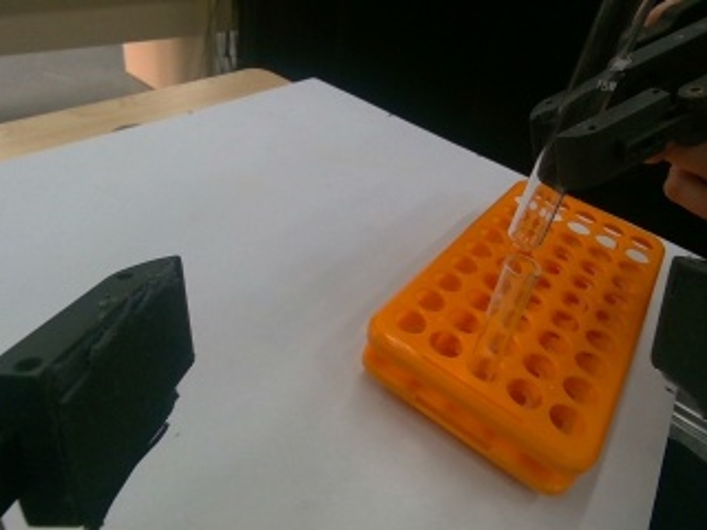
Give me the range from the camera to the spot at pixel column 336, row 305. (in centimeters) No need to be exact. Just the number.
32
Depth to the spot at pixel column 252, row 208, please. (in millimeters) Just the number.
394
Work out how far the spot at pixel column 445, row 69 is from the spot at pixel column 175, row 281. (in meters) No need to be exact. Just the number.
1.21
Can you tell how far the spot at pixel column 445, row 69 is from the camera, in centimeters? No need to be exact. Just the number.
116
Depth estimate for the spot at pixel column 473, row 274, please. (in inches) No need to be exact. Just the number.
12
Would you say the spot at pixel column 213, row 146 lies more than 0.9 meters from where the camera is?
no
